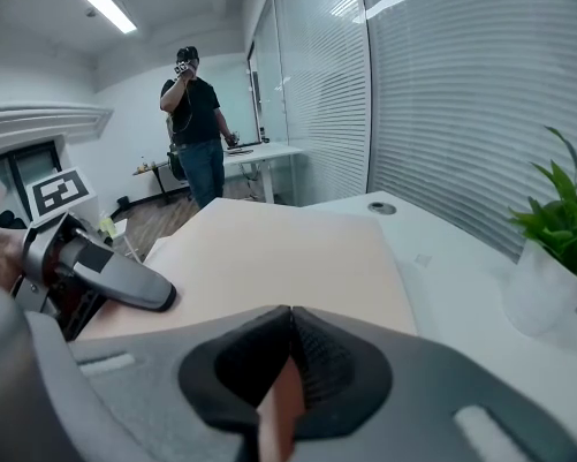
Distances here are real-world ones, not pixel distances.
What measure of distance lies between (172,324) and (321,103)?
111.4 cm

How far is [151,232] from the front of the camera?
6.527 feet

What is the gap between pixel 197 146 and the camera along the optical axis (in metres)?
0.96

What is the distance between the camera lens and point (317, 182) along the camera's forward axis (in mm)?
1209

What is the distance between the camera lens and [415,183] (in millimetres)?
480

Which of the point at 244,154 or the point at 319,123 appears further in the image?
the point at 244,154

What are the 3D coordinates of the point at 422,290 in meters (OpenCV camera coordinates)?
(0.164, 0.076, 0.178)

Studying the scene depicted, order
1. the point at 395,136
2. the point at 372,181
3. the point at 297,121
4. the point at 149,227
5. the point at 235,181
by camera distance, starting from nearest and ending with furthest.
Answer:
the point at 395,136 < the point at 372,181 < the point at 297,121 < the point at 149,227 < the point at 235,181

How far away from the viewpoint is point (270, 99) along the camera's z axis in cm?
169.9

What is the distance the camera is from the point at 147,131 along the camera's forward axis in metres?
2.38

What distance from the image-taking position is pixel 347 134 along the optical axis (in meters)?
0.73

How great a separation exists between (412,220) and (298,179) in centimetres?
133.7

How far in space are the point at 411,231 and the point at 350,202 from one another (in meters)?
0.17

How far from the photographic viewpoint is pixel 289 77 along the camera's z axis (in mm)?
1089

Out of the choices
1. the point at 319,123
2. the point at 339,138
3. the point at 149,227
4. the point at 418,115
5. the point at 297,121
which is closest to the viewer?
the point at 418,115

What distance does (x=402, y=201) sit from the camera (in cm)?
39.0

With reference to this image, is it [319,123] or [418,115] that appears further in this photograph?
[319,123]

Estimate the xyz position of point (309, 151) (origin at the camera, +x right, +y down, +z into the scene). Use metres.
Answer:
(0.150, -0.577, 1.179)

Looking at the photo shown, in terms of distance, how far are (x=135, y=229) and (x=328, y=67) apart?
9.780 ft

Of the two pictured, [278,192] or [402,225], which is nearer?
[402,225]

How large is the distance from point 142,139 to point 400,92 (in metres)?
3.86

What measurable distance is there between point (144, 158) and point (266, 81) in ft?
8.76

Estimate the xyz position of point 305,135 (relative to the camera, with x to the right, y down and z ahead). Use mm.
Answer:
(126, -699, 1158)
